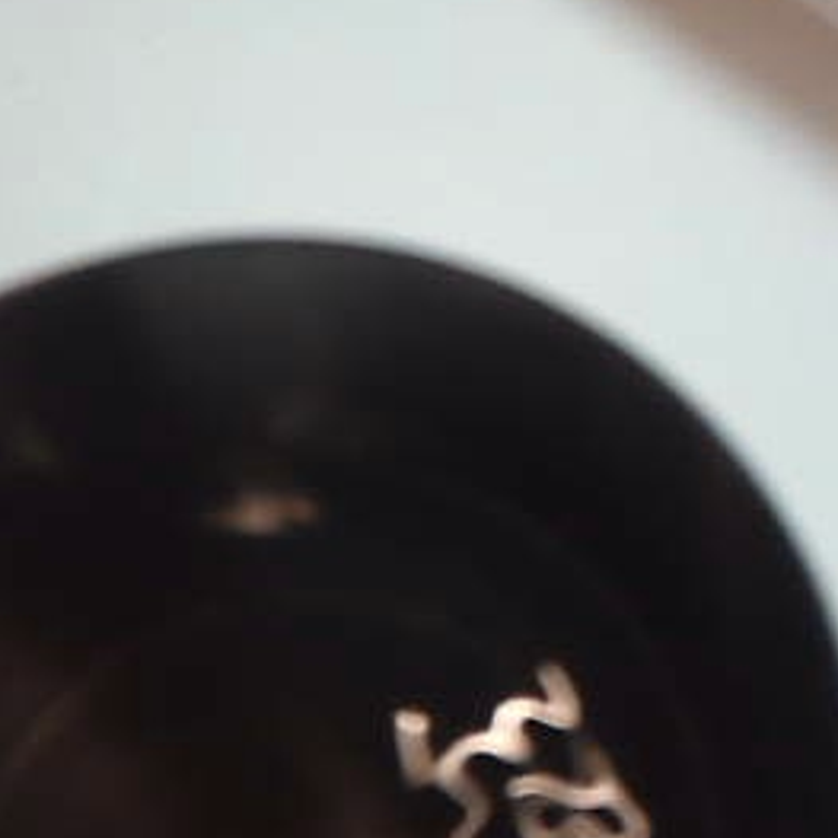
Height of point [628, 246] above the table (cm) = 0.0
